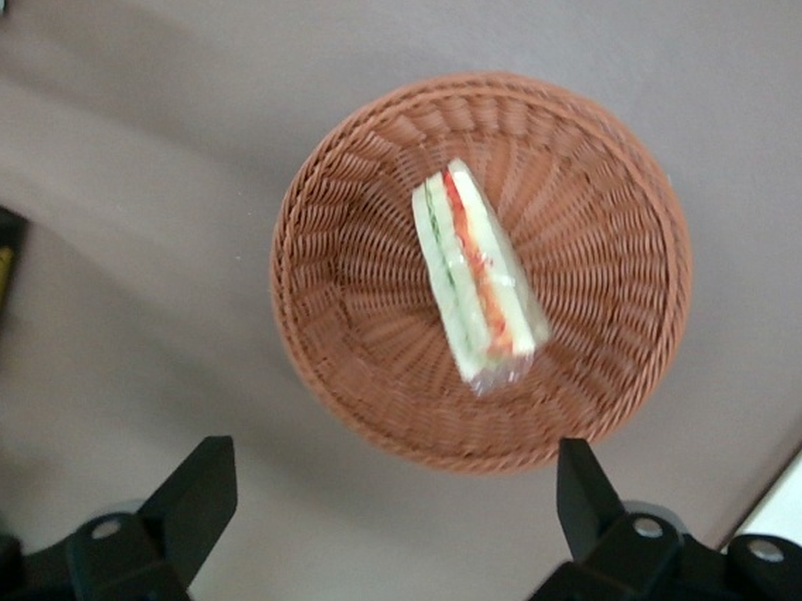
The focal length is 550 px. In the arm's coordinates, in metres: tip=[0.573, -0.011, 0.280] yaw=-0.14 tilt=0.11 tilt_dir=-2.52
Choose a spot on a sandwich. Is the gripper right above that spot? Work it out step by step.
Sandwich: pixel (472, 277)
Where the gripper would land: (442, 283)
Error right in the picture ≈ 0.018 m
Error up in the picture ≈ 0.006 m
Picture right, in the arm's axes = (cos(yaw), sin(yaw)) = (cos(-0.14), sin(-0.14)) = (0.990, -0.140)
Picture up, in the arm's axes = (-sin(yaw), cos(yaw)) = (0.140, 0.990)
Move = error right · picture right + error up · picture up = 0.018 · (0.990, -0.140) + 0.006 · (0.140, 0.990) = (0.019, 0.003) m
Target = tip + move = (0.573, -0.011) + (0.019, 0.003) = (0.592, -0.008) m
Length of the move = √(0.019² + 0.003²) = 0.019 m
Lined up (within 0.02 m)? 0.019 < 0.02, so yes
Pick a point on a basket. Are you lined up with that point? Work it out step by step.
Basket: pixel (607, 222)
Where the gripper would land: (442, 283)
Error right in the picture ≈ 0.117 m
Error up in the picture ≈ 0.028 m
Picture right, in the arm's axes = (cos(yaw), sin(yaw)) = (cos(-0.14), sin(-0.14)) = (0.990, -0.140)
Picture up, in the arm's axes = (-sin(yaw), cos(yaw)) = (0.140, 0.990)
Move = error right · picture right + error up · picture up = 0.117 · (0.990, -0.140) + 0.028 · (0.140, 0.990) = (0.120, 0.011) m
Target = tip + move = (0.573, -0.011) + (0.120, 0.011) = (0.693, 0.000) m
Length of the move = √(0.120² + 0.011²) = 0.121 m
Lined up (within 0.02 m)? 0.121 ≥ 0.02, so no
